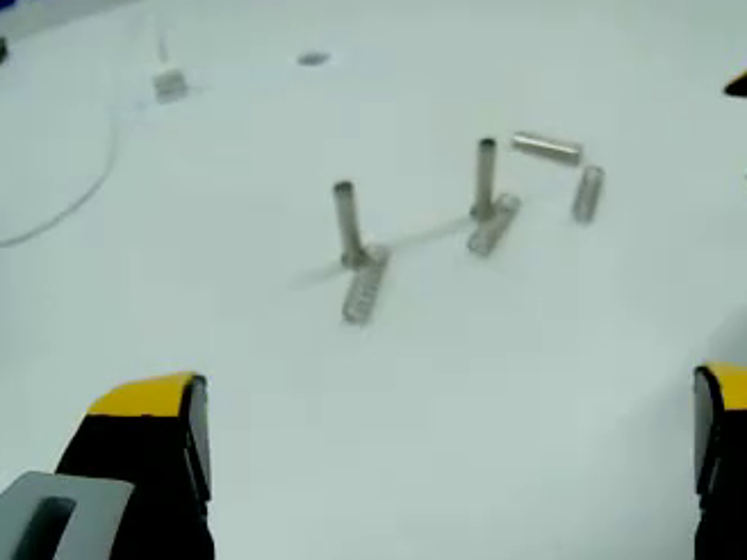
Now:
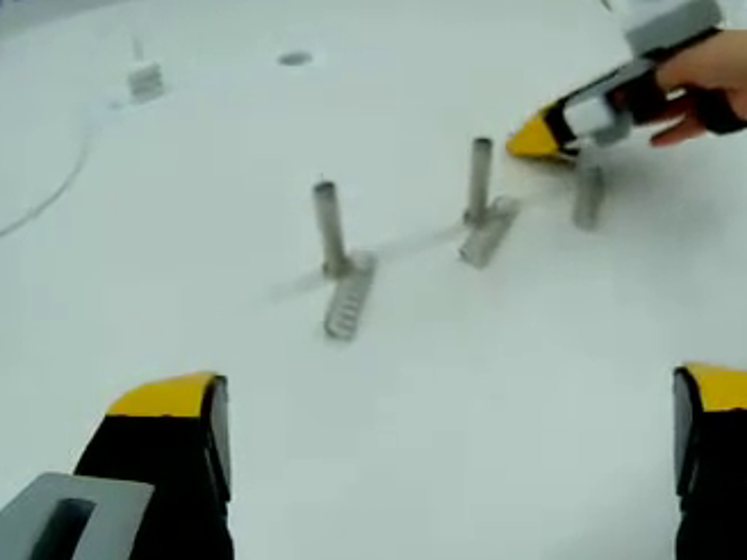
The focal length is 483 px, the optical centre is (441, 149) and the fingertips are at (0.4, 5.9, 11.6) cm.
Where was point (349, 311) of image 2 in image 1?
[365, 300]
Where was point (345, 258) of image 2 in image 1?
[361, 250]
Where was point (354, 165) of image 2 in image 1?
[369, 161]
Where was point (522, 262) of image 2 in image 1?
[528, 254]
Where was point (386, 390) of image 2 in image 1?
[397, 372]
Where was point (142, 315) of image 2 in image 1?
[170, 307]
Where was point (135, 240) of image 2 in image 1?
[164, 237]
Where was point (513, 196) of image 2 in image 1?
[517, 192]
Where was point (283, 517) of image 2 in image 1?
[296, 504]
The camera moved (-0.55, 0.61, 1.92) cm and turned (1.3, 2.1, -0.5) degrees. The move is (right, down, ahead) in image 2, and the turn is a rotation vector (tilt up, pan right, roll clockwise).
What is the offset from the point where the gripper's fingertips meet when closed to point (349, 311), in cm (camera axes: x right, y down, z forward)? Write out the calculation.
In image 1: (365, 300)
Lens distortion: small
Corrected for the turn = (365, 300) rotated by (-1.3, -2.1, 0.5) degrees = (345, 312)
Shift in x = 345 − 349 = -4 px, too small to triangulate
Estimated depth ≈ 23.4 cm
Right of the camera ≈ -4.7 cm
Down from the camera ≈ 8.3 cm
Offset = (right, down, depth) − fingertips = (-4.7, 8.3, 23.4) − (0.4, 5.9, 11.6) = (-5.1, 2.4, 11.8) cm
If I closed now, would that point be between the fingertips? no
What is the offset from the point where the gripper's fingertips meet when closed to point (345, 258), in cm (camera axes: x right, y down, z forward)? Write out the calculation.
In image 1: (361, 250)
Lens distortion: small
Corrected for the turn = (361, 250) rotated by (-1.3, -2.1, 0.5) degrees = (341, 261)
Shift in x = 341 − 345 = -4 px, too small to triangulate
Estimated depth ≈ 25.7 cm
Right of the camera ≈ -5.3 cm
Down from the camera ≈ 6.0 cm
Offset = (right, down, depth) − fingertips = (-5.3, 6.0, 25.7) − (0.4, 5.9, 11.6) = (-5.7, 0.1, 14.1) cm
If I closed now, would that point be between the fingertips? no
